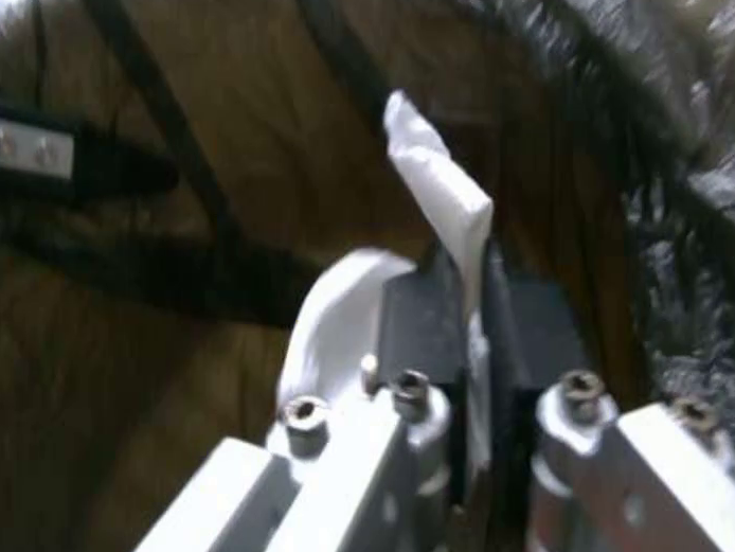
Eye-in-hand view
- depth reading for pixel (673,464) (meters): 0.066
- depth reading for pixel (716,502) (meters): 0.060
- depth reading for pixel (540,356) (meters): 0.095
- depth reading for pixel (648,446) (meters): 0.069
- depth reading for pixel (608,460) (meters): 0.075
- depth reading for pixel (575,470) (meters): 0.081
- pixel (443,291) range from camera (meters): 0.113
